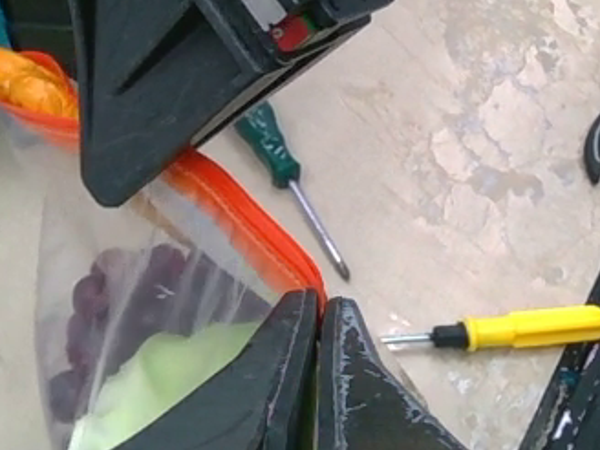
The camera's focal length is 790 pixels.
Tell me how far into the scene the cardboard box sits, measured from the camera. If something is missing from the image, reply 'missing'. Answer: missing
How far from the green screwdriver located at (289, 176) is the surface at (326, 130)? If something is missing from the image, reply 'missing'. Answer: 2.1 inches.
